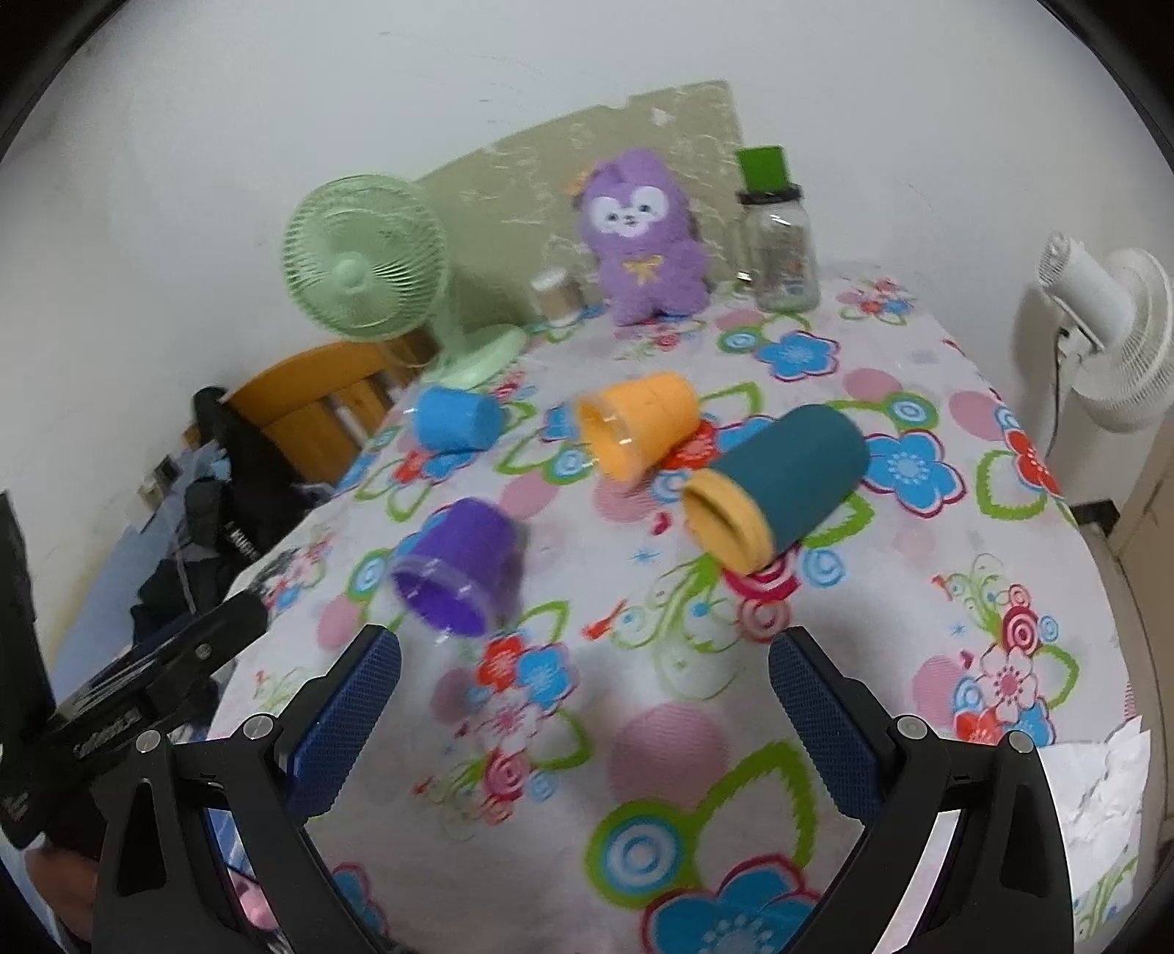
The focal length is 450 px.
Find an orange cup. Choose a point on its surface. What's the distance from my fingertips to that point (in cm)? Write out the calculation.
Where the fingertips would meet: pixel (587, 627), depth ≈ 12.9 cm
Orange cup: pixel (637, 434), depth ≈ 28.7 cm
Forward = object depth - fingertip depth = 28.7 - 12.9 = 15.8 cm
Right of the fingertips ≈ 3.3 cm
Down from the fingertips ≈ -8.0 cm
Total distance = sqrt(forward^2 + right^2 + down^2) = sqrt(15.8^2 + 3.3^2 + (-8.0)^2) = 18.0 cm
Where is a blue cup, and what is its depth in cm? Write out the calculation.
Pixel: (456, 419)
Opposite edges: (412, 416), (503, 431)
Span in pixels = sqrt((503 - 412)^2 + (431 - 416)^2) = 92 px
Actual span ≈ 9.2 cm
Distance = focal length * actual span / span in pixels = 450 * 9.2 / 92 = 45.0 cm
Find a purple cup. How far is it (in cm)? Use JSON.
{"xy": [461, 577], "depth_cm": 23.9}
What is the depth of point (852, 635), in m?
0.195
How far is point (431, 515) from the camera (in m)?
0.397
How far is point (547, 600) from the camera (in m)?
0.285
